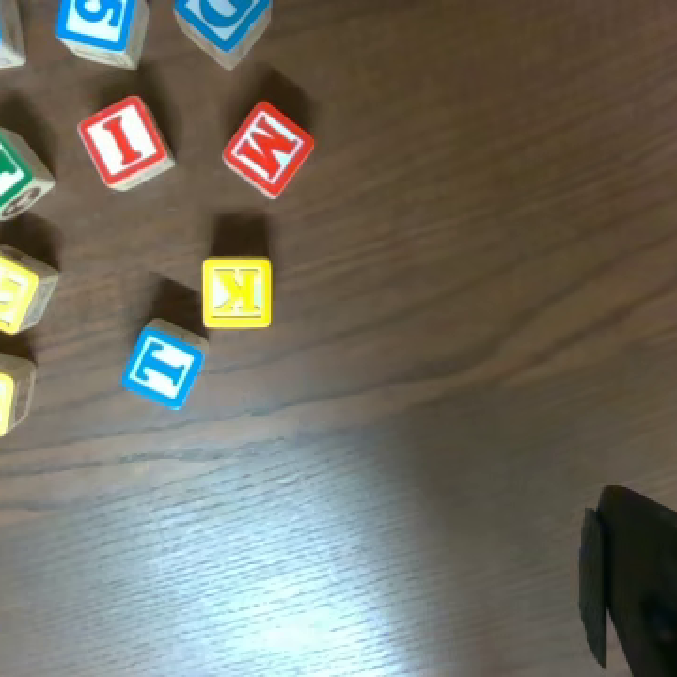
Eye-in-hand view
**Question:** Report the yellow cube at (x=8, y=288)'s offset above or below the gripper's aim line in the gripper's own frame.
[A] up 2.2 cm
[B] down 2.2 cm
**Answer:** [B] down 2.2 cm

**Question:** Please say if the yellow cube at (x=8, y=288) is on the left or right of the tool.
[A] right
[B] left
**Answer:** [B] left

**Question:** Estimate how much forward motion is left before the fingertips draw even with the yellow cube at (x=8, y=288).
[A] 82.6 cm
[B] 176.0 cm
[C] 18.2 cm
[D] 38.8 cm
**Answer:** [C] 18.2 cm

